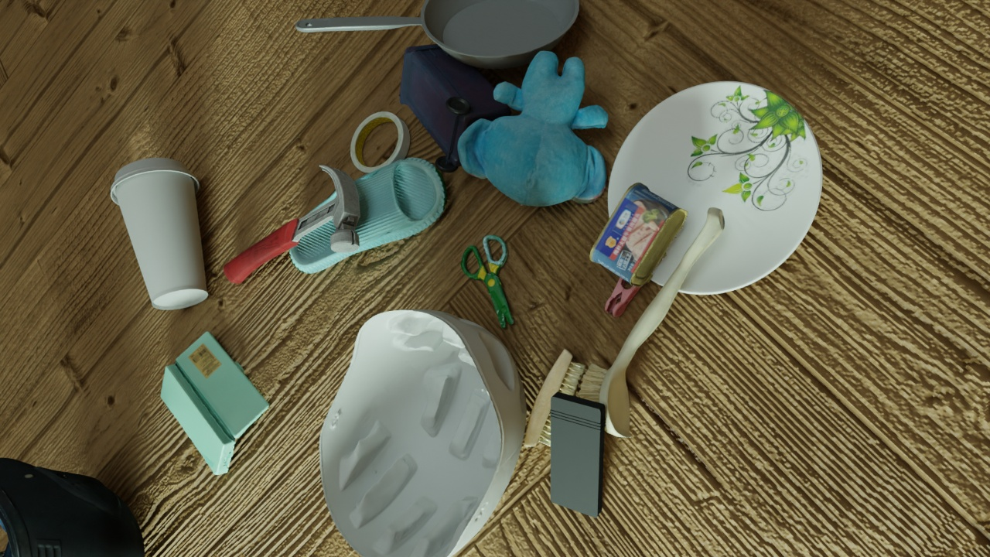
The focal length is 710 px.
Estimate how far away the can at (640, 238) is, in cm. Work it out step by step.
Opposite edges: (660, 197), (613, 273)
Actual size across the view ≈ 9.6 cm
Size in the image = √((660 - 613)² + (273 - 197)²) = 89 px
Depth = focal length × actual size / size in the image = 710 × 9.6 / 89 = 76.6 cm
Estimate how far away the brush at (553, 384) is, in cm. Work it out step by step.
Opposite edges: (572, 355), (526, 448)
Actual size across the view ≈ 11.6 cm
Size in the image = √((572 - 526)² + (448 - 355)²) = 104 px
Depth = focal length × actual size / size in the image = 710 × 11.6 / 104 = 79.2 cm
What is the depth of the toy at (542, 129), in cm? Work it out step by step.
Opposite edges: (541, 51), (541, 207)
Actual size across the view ≈ 18.7 cm
Size in the image = 207 - 51 = 156 px
Depth = focal length × actual size / size in the image = 710 × 18.7 / 156 = 85.1 cm
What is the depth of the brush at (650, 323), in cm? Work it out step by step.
Opposite edges: (711, 209), (608, 433)
Actual size across the view ≈ 26.0 cm
Size in the image = √((711 - 608)² + (433 - 209)²) = 247 px
Depth = focal length × actual size / size in the image = 710 × 26.0 / 247 = 74.7 cm
